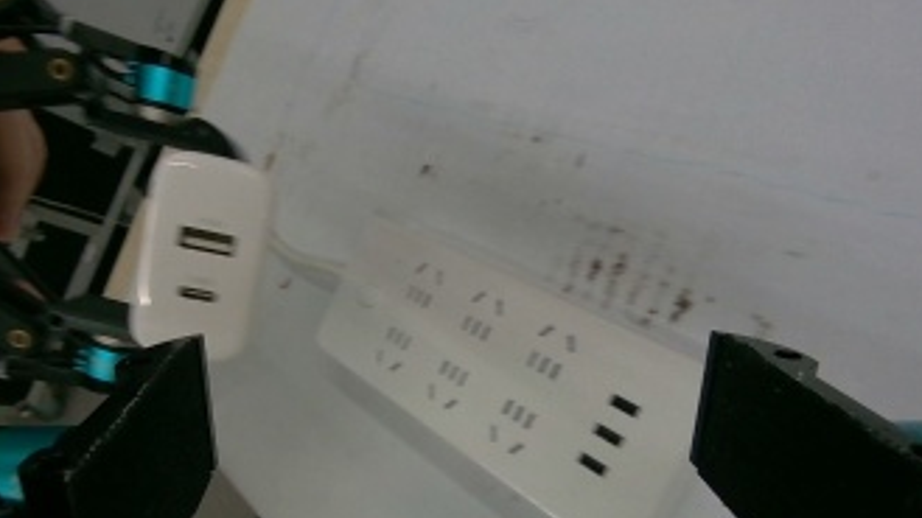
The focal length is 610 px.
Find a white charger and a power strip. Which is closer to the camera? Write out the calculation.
White charger: pixel (205, 211), depth ≈ 16.0 cm
Power strip: pixel (561, 399), depth ≈ 26.9 cm
Compare the depths: 16.0 < 26.9
Answer: white charger
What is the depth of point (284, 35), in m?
0.517
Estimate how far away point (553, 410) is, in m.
0.270
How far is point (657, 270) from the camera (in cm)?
28.2
